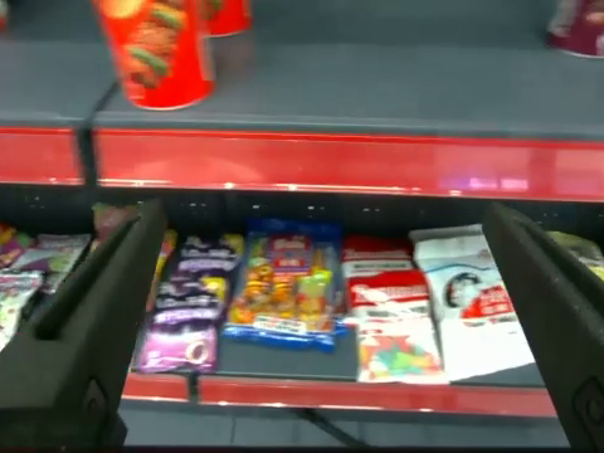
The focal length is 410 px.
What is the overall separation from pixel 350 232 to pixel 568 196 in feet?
1.582

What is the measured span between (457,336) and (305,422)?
1.506 feet

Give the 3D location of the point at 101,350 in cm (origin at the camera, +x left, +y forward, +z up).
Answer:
(4.0, 8.1, -2.5)

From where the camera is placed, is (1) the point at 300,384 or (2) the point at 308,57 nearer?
(2) the point at 308,57

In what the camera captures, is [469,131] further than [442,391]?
No

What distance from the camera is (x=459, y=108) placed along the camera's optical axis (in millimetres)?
301

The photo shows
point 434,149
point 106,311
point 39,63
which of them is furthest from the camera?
point 39,63

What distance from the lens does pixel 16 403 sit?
0.206 feet

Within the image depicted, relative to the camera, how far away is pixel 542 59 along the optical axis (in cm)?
36.3

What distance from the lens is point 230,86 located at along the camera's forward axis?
32.1 cm

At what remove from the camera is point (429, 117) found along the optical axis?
0.951ft

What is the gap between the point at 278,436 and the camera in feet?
2.897

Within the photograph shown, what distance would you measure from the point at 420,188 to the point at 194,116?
16.5cm

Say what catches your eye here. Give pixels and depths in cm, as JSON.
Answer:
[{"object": "snack bags", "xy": [286, 283], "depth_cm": 64.4}]

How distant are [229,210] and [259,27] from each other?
1.227ft

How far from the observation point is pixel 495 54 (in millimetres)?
369

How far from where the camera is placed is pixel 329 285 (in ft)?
2.129

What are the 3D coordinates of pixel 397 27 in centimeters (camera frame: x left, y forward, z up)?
(-9.5, 41.4, 19.8)
